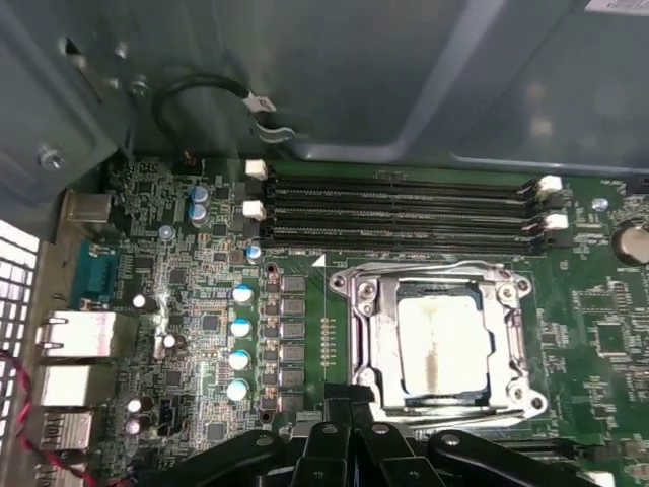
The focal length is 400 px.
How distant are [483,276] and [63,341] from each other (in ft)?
0.615

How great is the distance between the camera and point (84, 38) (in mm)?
120

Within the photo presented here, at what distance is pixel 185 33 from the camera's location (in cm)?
13.3

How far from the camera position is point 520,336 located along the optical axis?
195 mm

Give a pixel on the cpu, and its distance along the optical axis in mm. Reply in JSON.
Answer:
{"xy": [440, 340], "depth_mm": 187}

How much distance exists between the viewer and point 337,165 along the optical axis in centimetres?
21.3

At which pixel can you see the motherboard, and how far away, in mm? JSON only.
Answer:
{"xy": [202, 305], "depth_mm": 188}

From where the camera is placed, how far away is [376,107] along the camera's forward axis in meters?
0.176

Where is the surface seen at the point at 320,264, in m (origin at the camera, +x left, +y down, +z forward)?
(0.001, 0.007, 0.199)

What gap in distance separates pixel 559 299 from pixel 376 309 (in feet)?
0.325

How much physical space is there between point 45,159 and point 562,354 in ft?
0.772

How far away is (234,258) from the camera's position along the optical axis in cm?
19.3

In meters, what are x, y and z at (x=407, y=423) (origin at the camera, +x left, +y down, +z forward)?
(-0.038, 0.078, 0.179)

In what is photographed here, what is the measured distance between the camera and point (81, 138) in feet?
0.438

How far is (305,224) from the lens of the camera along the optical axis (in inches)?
7.91

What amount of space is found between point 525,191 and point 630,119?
5.4cm

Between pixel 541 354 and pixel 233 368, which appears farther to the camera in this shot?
pixel 541 354

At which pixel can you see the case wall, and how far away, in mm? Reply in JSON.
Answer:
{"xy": [334, 71], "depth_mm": 155}

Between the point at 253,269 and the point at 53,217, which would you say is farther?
the point at 253,269

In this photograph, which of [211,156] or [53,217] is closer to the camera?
[53,217]
